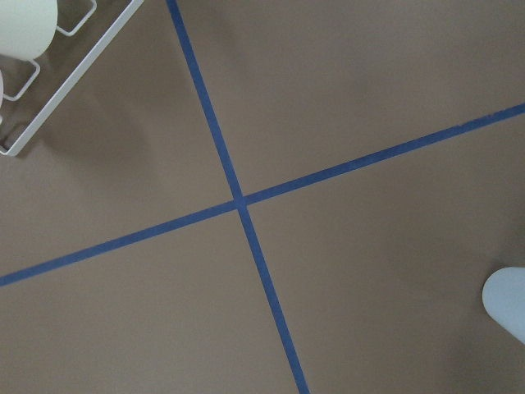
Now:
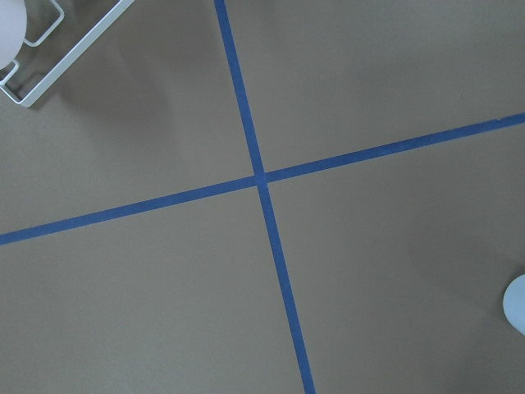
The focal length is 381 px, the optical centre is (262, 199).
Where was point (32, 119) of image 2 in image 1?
[20, 167]
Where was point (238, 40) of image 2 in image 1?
[206, 74]
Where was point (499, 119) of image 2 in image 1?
[459, 124]
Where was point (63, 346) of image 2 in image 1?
[68, 379]
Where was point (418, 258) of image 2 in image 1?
[397, 264]
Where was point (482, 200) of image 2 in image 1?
[452, 203]
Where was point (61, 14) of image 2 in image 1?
[37, 67]
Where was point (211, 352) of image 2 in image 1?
[208, 372]
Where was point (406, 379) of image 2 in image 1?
[397, 380]
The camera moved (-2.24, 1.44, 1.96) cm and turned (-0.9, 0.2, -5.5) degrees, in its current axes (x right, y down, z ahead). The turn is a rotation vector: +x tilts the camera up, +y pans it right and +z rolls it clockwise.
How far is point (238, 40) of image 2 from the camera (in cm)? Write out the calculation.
Match in image 1: (206, 74)
Lens distortion: small
Without the rotation = (206, 74) rotated by (0.9, -0.2, 5.5) degrees = (217, 62)
Disparity in y = 62 − 40 = 22 px
Pixels from centre = 62 − 199 = -137 px
Depth = (focal length × move down − pixels from centre × move ahead) ÷ disparity = (381 × 1.44 − (-137) × 1.96) ÷ 22 = (548.64 − (-268.52)) ÷ 22 = 817.16 ÷ 22 = 37.1 cm
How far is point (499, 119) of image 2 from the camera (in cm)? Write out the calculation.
Match in image 1: (459, 124)
Lens distortion: small
Without the rotation = (459, 124) rotated by (0.9, -0.2, 5.5) degrees = (464, 137)
Disparity in x = 464 − 499 = -35 px
Pixels from centre = 464 − 262 = 202 px
Depth = (focal length × move right − pixels from centre × move ahead) ÷ disparity = (381 × (-2.24) − 202 × 1.96) ÷ (-35) = (-853.44 − 395.92) ÷ (-35) = -1249.36 ÷ (-35) = 35.7 cm
